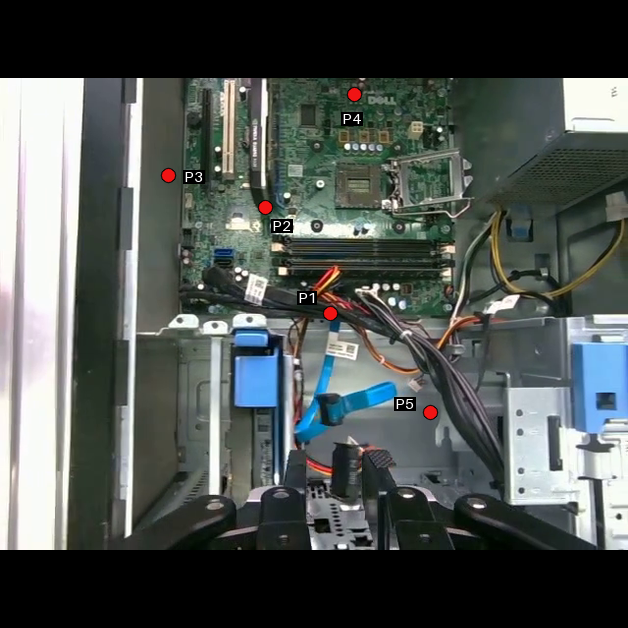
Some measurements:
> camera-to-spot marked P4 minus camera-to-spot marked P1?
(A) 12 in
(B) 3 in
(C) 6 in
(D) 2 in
(B) 3 in
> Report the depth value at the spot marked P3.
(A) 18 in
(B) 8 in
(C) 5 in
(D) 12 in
(D) 12 in
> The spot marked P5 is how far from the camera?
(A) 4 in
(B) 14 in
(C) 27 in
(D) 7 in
(B) 14 in
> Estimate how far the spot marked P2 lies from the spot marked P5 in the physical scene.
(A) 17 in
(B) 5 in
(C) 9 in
(C) 9 in
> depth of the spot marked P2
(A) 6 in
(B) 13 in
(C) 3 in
(B) 13 in
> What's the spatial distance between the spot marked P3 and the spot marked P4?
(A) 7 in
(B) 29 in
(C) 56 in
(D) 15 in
(A) 7 in
